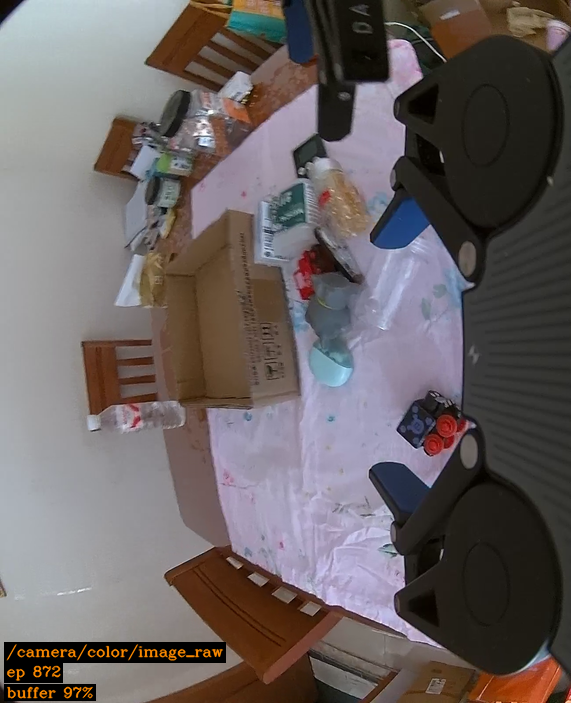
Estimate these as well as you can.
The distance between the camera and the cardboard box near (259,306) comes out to 389 mm.
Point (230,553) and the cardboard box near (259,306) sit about 539 mm from each other.
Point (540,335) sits 41 mm from the camera.
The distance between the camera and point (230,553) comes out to 603 mm.
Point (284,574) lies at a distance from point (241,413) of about 287 mm.
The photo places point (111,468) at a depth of 1214 mm.
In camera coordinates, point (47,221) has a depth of 1122 mm.
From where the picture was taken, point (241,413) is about 521 mm away.
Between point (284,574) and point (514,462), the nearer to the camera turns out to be point (514,462).
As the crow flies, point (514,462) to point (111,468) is 1519 mm.
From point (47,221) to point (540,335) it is 1744 mm.
